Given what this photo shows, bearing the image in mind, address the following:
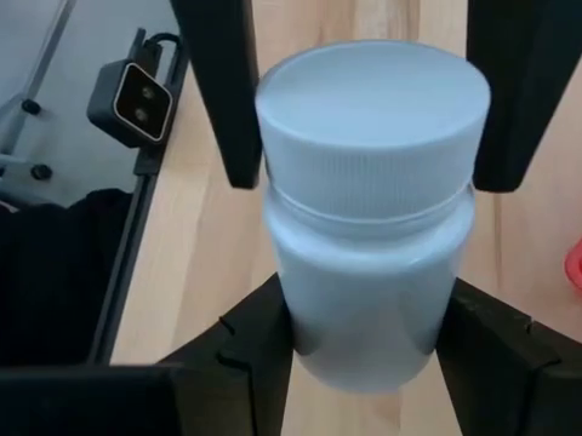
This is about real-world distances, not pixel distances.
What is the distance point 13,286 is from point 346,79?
66.1 centimetres

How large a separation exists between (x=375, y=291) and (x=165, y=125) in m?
0.276

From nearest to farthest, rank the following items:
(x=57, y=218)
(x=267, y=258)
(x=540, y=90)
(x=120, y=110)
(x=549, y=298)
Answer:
(x=540, y=90)
(x=549, y=298)
(x=267, y=258)
(x=120, y=110)
(x=57, y=218)

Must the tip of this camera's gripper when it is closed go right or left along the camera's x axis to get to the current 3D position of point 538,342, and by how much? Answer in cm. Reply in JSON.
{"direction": "right", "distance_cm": 2.2}

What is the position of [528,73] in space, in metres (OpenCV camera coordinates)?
(0.037, -0.023, 0.058)

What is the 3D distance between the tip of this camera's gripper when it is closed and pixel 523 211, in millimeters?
137

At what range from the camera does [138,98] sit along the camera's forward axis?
28.2 cm

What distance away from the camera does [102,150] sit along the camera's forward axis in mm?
1608

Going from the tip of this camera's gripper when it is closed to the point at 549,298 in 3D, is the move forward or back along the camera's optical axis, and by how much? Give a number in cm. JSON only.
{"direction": "forward", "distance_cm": 7.0}

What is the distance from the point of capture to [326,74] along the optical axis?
6.3 centimetres

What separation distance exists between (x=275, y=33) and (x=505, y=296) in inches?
9.78

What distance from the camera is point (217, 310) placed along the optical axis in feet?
0.802

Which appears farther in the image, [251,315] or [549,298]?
[549,298]

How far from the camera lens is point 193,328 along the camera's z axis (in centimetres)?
24.7

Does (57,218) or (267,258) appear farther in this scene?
(57,218)

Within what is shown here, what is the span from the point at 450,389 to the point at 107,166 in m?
1.672

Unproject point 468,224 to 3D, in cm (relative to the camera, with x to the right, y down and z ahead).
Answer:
(3.0, 0.1, 6.5)

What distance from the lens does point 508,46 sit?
0.197ft

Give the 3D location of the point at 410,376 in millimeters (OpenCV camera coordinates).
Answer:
(28, 37, 90)

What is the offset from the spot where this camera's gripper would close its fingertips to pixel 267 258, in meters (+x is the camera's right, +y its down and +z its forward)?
(-0.033, 0.006, 0.136)

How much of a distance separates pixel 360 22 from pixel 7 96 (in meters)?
2.268

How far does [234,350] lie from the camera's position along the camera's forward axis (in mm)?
63

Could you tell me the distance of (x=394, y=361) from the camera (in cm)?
8.1

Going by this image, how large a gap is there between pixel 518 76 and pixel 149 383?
65 millimetres

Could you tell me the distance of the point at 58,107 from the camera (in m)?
1.820

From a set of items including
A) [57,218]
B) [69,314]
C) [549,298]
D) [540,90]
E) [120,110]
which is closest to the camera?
[540,90]

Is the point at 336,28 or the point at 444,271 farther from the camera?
the point at 336,28
